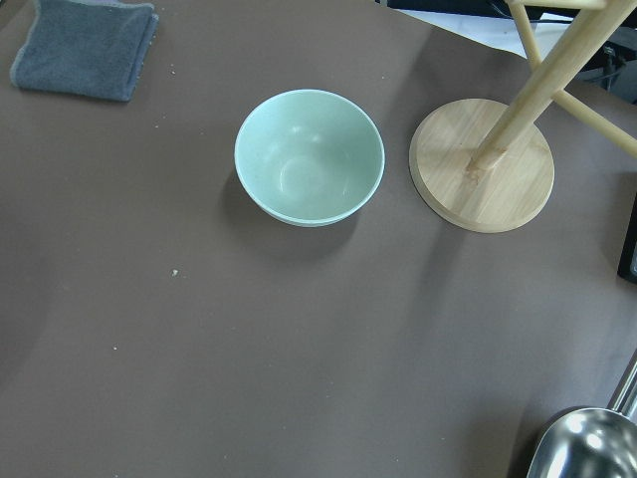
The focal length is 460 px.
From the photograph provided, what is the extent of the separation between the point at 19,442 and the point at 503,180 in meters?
0.495

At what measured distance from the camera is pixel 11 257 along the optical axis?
42.2 centimetres

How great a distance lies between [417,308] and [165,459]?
253 millimetres

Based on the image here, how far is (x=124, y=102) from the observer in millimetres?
480

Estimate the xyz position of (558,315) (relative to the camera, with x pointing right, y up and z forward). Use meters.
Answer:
(0.227, -0.074, 0.437)

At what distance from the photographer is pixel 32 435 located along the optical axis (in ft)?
1.237

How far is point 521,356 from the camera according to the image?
42.3 centimetres

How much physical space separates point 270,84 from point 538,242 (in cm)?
32.4

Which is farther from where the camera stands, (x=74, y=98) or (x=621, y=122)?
(x=621, y=122)

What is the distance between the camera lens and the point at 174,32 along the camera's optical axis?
51.2 centimetres

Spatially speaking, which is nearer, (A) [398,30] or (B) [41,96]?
(B) [41,96]

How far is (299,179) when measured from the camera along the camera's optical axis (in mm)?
453

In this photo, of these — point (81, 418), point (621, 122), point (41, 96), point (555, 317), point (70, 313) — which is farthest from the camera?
point (621, 122)

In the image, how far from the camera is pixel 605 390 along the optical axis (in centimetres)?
41.7

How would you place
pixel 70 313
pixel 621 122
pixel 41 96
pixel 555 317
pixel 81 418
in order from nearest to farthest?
pixel 81 418, pixel 70 313, pixel 555 317, pixel 41 96, pixel 621 122

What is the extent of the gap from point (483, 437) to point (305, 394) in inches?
6.25

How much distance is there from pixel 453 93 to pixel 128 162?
35.2cm

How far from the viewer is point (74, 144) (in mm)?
462

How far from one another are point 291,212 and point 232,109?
0.466 feet

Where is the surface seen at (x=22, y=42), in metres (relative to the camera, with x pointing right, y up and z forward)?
(-0.322, 0.211, 0.496)

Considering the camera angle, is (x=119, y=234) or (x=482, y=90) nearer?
(x=119, y=234)

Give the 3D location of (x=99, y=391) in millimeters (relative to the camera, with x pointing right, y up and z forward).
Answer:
(-188, -131, 391)

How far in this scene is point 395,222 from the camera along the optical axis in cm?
45.7
